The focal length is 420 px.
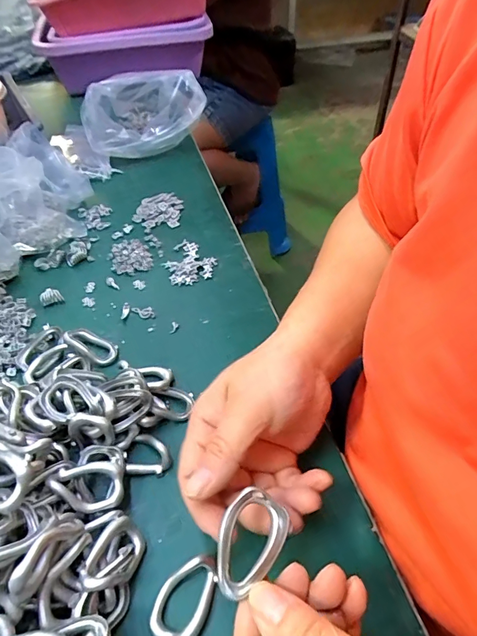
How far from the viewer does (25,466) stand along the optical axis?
0.231 meters

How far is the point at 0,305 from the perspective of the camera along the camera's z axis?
1.315ft

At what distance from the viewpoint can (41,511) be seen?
24.1cm

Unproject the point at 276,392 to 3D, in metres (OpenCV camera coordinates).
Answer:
(0.021, 0.041, 0.227)

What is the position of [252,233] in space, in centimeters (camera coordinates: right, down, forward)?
(4.8, -28.2, 139.3)

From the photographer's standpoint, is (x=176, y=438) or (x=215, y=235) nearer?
(x=176, y=438)

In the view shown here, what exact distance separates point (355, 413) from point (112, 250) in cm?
29.7

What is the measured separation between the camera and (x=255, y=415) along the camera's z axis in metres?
0.223

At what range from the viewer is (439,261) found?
0.650 feet

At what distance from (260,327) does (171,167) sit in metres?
0.306

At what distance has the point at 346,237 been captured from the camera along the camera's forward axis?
33.4 cm

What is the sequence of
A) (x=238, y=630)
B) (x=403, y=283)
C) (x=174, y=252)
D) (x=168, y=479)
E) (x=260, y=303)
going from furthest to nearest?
1. (x=174, y=252)
2. (x=260, y=303)
3. (x=168, y=479)
4. (x=403, y=283)
5. (x=238, y=630)

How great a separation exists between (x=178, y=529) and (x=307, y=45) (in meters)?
2.104

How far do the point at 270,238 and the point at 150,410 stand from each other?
118.5cm

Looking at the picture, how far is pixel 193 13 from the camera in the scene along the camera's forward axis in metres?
0.635

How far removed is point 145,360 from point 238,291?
0.113 metres

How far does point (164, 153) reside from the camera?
22.59 inches

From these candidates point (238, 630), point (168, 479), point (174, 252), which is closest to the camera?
point (238, 630)

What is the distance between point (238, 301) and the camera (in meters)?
0.399

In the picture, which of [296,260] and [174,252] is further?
[296,260]

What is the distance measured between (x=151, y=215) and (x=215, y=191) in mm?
90

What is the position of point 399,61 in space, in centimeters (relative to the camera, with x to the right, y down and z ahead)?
(50.5, -80.3, 130.8)
